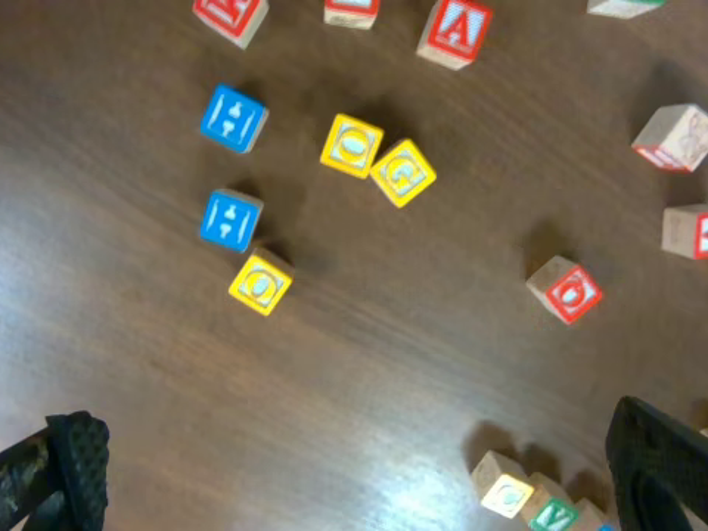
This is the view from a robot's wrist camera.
- Sweeping your eyes right to left across the picture, which one do you see second, the wooden block at [682, 133] or the small yellow block at [353, 142]?
- The small yellow block.
- Measuring each object's horizontal distance from the right edge of the image, which is closer, the wooden block at [682, 133] or the small yellow block at [353, 142]?
- The wooden block.
